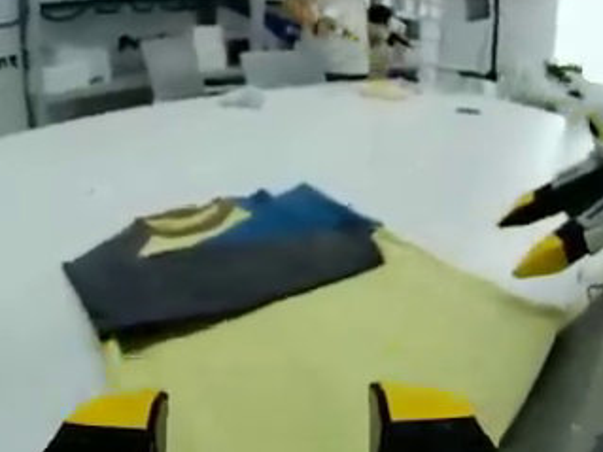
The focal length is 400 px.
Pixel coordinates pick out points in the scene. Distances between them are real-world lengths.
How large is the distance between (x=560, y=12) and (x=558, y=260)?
592.9cm

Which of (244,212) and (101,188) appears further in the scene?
(101,188)

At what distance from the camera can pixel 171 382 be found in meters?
0.27

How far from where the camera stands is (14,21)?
5.996ft

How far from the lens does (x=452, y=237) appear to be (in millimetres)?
489

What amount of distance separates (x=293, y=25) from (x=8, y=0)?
249.0 cm

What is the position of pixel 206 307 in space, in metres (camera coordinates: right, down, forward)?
(-0.080, 0.071, 0.335)

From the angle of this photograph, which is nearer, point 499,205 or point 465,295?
point 465,295

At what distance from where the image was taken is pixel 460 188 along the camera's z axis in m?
0.64

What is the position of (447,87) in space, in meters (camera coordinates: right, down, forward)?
(0.767, -0.700, 1.903)

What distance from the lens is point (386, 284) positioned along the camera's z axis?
15.58 inches

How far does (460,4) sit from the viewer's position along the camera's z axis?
4.65m

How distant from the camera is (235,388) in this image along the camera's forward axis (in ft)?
0.88

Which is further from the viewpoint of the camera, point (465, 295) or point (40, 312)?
point (465, 295)

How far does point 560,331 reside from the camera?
1.071ft

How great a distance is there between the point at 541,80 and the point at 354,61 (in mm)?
2288

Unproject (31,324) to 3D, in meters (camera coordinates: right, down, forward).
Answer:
(-0.240, 0.093, 0.295)

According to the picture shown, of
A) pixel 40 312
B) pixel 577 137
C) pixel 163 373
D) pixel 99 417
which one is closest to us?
pixel 99 417

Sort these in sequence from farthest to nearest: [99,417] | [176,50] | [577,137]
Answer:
[176,50]
[577,137]
[99,417]

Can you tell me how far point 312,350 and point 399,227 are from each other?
0.25 metres

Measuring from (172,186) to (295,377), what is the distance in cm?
40.2

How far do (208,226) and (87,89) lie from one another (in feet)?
6.19

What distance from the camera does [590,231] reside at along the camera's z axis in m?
0.25
